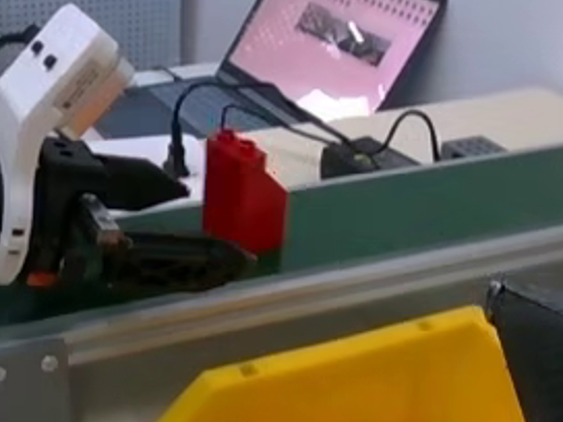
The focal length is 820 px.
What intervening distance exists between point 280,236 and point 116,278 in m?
0.101

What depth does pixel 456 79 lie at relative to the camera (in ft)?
3.314

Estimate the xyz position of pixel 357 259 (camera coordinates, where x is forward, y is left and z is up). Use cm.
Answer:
(43.9, -3.8, -2.5)

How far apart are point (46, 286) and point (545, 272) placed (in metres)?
0.345

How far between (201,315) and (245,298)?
0.077 ft

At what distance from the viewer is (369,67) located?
3.417 feet

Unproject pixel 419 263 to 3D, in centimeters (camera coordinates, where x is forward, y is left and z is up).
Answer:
(44.6, -7.0, -2.8)

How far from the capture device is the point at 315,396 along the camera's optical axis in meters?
0.361

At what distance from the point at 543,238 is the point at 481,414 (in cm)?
13.8

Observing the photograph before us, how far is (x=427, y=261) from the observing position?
44.8 cm

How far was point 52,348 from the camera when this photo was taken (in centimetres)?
35.6

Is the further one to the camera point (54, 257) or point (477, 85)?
point (477, 85)

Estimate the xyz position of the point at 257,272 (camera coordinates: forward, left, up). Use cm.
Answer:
(41.8, 1.3, -3.1)

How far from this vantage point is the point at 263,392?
34.6 centimetres

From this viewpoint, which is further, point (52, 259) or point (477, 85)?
point (477, 85)

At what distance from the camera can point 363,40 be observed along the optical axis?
1059 millimetres

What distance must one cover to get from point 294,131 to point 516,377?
2.213ft

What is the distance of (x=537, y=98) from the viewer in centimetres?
87.0

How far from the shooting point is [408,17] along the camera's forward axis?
3.342ft

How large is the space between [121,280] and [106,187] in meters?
0.044
